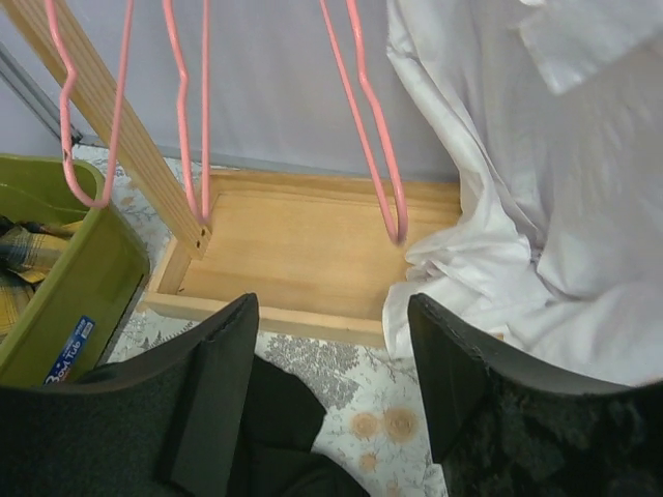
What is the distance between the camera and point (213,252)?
approximately 61.3cm
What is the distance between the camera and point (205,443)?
approximately 9.3cm
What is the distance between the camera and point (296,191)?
approximately 63.4cm
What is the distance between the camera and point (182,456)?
approximately 7.9cm
